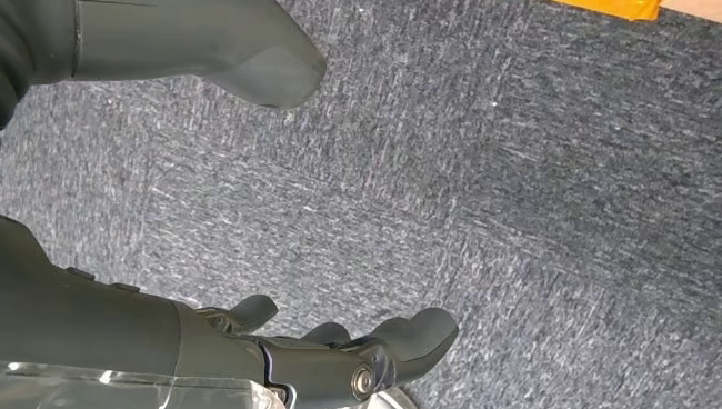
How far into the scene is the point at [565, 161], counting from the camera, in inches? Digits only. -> 22.4
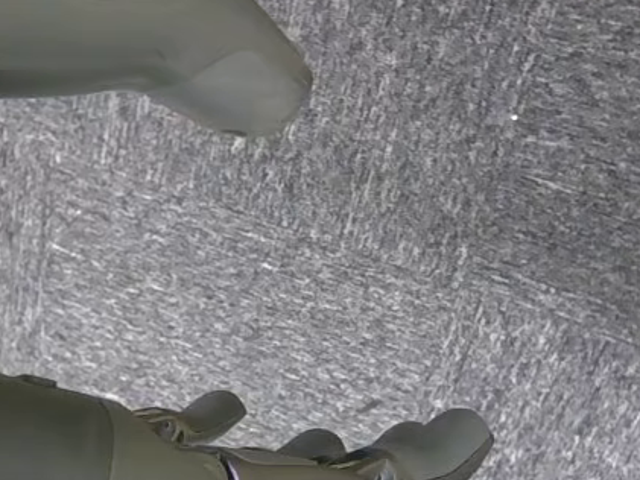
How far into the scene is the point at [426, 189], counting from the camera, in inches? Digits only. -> 24.1
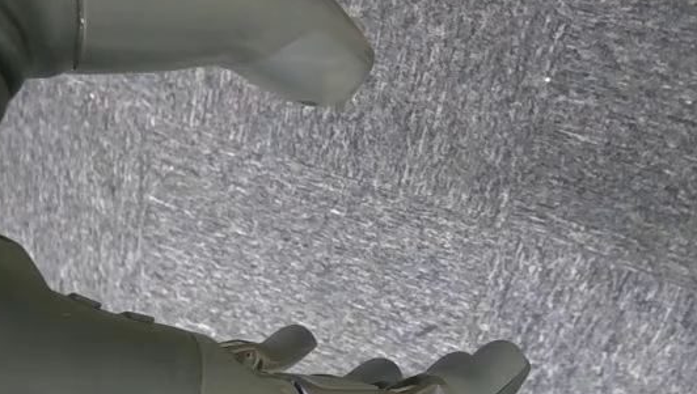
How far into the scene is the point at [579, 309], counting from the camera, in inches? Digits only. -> 24.1
